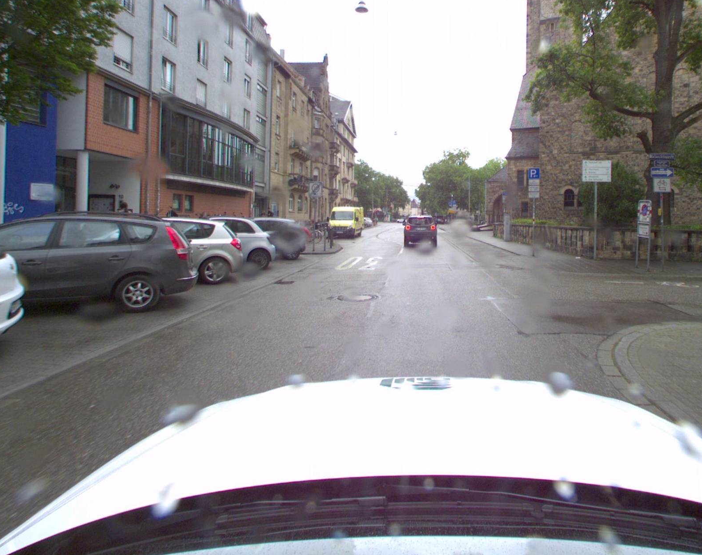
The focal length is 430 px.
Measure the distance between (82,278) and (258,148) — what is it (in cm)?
3288

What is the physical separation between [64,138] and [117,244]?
541 inches

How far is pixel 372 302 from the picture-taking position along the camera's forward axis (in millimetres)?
8027

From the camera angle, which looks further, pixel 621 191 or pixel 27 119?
pixel 621 191

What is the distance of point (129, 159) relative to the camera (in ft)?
70.8

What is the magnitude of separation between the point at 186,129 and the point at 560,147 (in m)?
26.6

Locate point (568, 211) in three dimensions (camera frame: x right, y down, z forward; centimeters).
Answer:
(1714, -505, 3137)

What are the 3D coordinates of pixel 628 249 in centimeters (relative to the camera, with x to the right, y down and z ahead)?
(1001, -94, 1423)

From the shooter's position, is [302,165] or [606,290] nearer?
[606,290]

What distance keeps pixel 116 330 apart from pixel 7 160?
13527mm

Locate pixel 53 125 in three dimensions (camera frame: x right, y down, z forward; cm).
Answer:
(-1138, -594, 1771)

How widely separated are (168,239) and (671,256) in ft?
51.9

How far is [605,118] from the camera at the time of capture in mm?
18332

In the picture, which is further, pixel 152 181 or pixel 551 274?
pixel 152 181

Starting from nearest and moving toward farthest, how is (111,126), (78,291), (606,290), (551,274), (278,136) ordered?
(78,291), (606,290), (551,274), (111,126), (278,136)

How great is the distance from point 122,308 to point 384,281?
17.6ft

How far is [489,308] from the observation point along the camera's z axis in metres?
7.04

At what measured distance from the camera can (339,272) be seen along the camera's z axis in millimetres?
12683

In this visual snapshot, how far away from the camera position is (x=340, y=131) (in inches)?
2985

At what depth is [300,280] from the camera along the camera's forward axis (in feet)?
37.6

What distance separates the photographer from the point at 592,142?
2969 cm

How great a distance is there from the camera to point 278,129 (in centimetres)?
4236

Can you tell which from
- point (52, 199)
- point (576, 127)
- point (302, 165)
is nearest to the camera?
point (52, 199)
